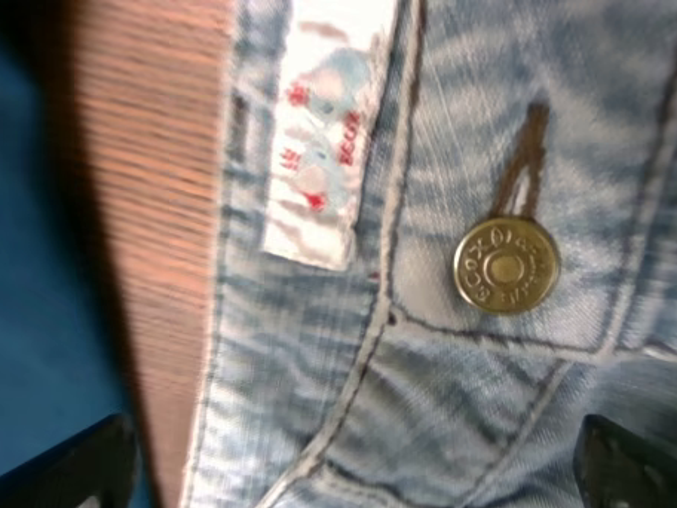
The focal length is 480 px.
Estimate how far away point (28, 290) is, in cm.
11.7
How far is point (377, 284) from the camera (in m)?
0.108
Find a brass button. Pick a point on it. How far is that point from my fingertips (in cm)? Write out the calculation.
Where the fingertips would meet: pixel (355, 439), depth ≈ 9.5 cm
Brass button: pixel (505, 266), depth ≈ 9.9 cm
Forward = object depth - fingertip depth = 9.9 - 9.5 = 0.4 cm
Right of the fingertips ≈ 3.1 cm
Down from the fingertips ≈ -3.4 cm
Distance = √(forward² + right² + down²) = √(0.4² + 3.1² + (-3.4)²) = 4.6 cm
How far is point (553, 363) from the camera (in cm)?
10.7
